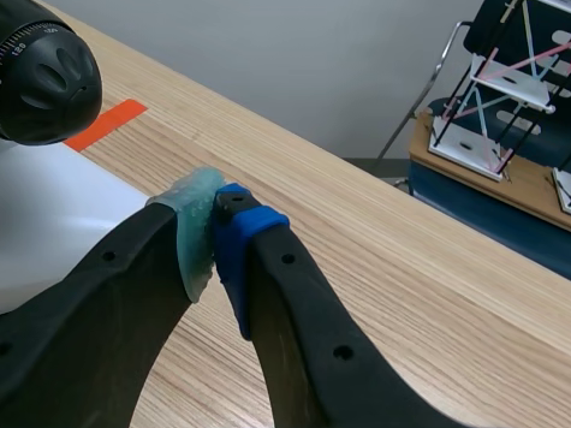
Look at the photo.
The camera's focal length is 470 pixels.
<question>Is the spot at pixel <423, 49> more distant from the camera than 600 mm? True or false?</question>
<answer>True</answer>
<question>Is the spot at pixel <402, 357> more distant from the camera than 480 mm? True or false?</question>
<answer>False</answer>
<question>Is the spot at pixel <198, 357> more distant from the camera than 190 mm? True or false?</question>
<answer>True</answer>
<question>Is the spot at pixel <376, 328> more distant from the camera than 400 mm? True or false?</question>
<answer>False</answer>
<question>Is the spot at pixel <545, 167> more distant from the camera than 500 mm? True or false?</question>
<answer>True</answer>
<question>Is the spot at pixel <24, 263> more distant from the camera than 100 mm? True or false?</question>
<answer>True</answer>
